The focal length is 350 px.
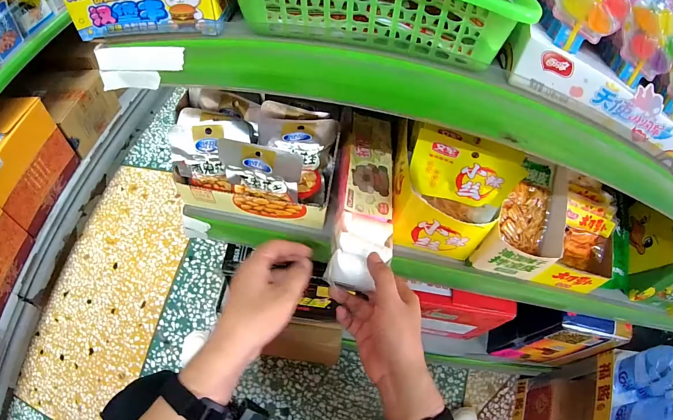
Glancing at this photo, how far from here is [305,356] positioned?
30.83 inches

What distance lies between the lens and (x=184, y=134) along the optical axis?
0.35 metres

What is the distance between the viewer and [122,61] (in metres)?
0.21

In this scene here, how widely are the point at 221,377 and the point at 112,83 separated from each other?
26.5 cm

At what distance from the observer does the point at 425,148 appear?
32.1 centimetres

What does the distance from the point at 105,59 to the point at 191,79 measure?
2.90 inches

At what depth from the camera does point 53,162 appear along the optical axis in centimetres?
71.0

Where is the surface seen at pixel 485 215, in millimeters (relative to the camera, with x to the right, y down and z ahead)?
(165, 3, 364)

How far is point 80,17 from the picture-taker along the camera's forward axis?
183 millimetres

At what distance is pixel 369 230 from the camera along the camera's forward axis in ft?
1.28

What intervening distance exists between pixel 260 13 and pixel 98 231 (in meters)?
0.97

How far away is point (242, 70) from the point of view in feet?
0.78

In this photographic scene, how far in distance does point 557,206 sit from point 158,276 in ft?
2.98

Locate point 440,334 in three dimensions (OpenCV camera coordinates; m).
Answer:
(0.217, 0.243, 0.660)

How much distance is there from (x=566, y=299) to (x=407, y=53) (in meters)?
0.48

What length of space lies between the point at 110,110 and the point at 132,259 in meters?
0.47

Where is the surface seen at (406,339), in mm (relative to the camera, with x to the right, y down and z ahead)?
(68, 117, 307)

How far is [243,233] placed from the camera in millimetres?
443
